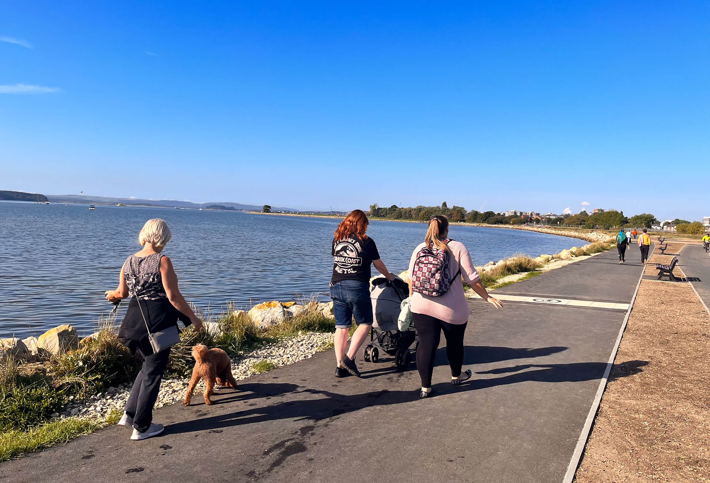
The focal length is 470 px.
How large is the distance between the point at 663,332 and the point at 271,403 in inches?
293

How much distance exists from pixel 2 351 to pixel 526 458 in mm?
6004

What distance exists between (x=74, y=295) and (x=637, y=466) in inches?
647

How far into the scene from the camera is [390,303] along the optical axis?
598 centimetres

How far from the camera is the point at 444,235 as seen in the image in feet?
16.5

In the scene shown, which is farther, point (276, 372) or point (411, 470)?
point (276, 372)

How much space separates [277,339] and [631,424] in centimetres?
498

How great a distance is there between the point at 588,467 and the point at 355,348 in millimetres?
2608

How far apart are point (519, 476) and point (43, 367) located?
5.05 m

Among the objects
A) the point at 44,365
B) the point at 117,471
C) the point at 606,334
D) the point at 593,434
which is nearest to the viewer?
the point at 117,471

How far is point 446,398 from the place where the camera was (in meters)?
5.09

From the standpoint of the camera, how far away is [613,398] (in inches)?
205

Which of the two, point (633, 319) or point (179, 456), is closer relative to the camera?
point (179, 456)

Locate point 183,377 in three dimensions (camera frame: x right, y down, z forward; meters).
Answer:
(-2.05, 1.62, 5.64)

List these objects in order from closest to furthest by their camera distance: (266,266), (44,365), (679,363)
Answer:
(44,365)
(679,363)
(266,266)

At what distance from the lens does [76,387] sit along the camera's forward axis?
194 inches

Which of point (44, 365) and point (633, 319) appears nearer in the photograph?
point (44, 365)

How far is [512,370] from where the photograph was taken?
20.3ft

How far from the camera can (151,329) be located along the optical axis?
12.7ft

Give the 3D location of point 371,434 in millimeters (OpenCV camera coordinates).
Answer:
(147, 1705, 4156)

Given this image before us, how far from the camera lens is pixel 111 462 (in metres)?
3.58

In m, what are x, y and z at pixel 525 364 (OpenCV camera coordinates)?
(2.33, 1.68, 6.44)

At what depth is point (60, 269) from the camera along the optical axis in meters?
21.1
